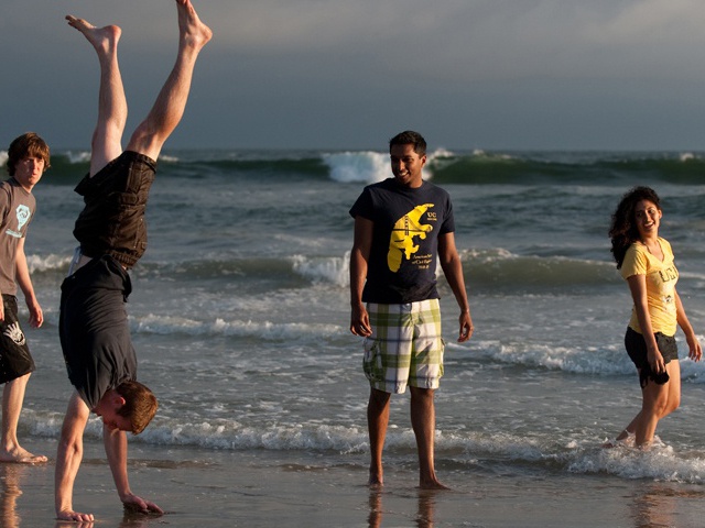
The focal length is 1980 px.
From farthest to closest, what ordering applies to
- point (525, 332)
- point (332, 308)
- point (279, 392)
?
point (332, 308) > point (525, 332) > point (279, 392)

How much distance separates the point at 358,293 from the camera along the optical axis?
32.3 ft

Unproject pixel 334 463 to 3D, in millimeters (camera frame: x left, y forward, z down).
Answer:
(105, 11448, 1157)

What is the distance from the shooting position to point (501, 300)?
75.4 ft

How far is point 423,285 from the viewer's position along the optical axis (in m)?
10.0

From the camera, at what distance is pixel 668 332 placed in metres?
10.8

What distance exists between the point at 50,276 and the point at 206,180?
36.9 m

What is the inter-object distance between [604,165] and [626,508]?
183ft

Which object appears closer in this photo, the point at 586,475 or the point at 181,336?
the point at 586,475

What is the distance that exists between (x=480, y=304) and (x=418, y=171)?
501 inches

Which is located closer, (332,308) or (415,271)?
(415,271)

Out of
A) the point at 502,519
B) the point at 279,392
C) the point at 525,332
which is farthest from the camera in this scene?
the point at 525,332

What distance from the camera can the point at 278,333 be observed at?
61.5 ft

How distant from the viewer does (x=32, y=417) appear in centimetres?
1320

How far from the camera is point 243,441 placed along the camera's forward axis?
12.3 m

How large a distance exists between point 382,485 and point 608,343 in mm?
7354

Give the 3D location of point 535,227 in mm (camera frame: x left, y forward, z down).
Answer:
(-3496, 37697, -703)

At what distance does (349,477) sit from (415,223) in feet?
5.34

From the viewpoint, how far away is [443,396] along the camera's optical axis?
1444cm

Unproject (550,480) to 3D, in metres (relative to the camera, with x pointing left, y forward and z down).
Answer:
(-1.09, 10.87, 1.19)

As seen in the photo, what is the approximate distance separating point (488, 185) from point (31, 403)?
4736 centimetres

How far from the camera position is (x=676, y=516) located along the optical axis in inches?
366
